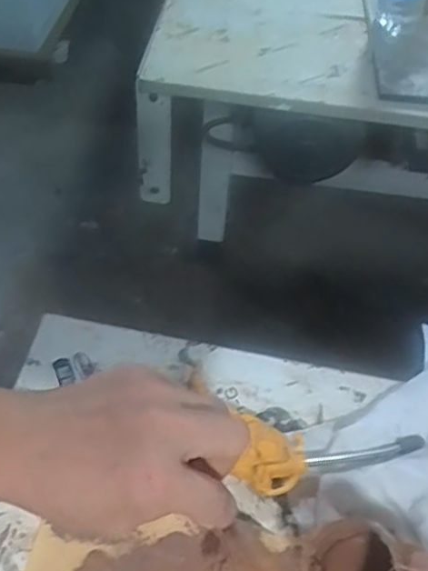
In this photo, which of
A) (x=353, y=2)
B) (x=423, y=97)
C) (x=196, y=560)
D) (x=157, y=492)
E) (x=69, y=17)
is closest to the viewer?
(x=157, y=492)

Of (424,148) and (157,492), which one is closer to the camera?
(157,492)

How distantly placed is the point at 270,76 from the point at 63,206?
1.120m

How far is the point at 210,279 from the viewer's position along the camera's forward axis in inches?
67.48

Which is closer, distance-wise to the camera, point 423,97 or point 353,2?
point 423,97

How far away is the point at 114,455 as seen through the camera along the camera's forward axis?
0.917 ft

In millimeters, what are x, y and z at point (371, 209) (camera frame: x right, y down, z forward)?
(417, -204, 1610)

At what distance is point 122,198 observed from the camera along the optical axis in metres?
1.774

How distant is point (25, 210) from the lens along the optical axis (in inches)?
68.56

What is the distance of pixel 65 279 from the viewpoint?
1651 millimetres

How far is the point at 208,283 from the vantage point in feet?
5.614

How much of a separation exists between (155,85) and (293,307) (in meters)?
1.023

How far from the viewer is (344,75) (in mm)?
796

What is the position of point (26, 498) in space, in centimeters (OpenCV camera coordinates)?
(-8.7, 9.8, 28.6)

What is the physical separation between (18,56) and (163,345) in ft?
6.036

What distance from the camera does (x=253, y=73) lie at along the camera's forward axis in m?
0.779

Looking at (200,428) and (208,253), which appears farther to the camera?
(208,253)

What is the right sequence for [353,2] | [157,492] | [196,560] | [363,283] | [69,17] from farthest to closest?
[69,17]
[363,283]
[353,2]
[196,560]
[157,492]

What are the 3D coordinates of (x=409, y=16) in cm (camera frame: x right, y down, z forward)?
(27.8, -38.2, 84.0)

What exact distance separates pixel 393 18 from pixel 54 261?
1.119 meters

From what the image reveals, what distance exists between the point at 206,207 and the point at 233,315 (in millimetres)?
349

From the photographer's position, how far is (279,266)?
1700 millimetres

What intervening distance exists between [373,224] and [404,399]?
1.154 metres
